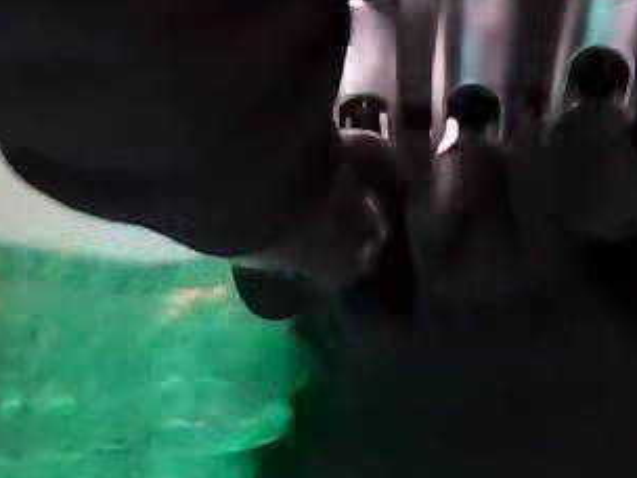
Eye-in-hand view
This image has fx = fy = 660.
Query: hey which is further back, point (68,175) or point (612,332)
Reply in plain English.
Result: Point (612,332) is farther.
Query: Find the distance between point (388,175) and the camera. No need to be exact. Reply in plain English.
Result: Close to 10 cm.
Query: Quick one: depth of point (378,149)? No need to be exact. Reply in plain English.
Result: I'd estimate 10 cm.
Query: How far is point (476,120) to point (610,32)? No need to be exact. Reply in plain English.
Result: ~2 cm
Query: Distance between point (388,175) and point (612,332) please
No need to be exact. Reply in plain English.
Result: Somewhere around 4 cm.
Query: What is the distance between the camera and point (397,177)? No need to be exact. Reply in plain English.
Result: 10 cm from the camera.
